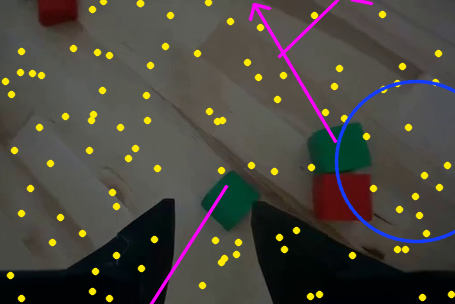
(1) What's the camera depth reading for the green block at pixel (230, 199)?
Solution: approx. 213 millimeters
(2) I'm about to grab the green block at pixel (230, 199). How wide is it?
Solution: approx. 37 millimeters
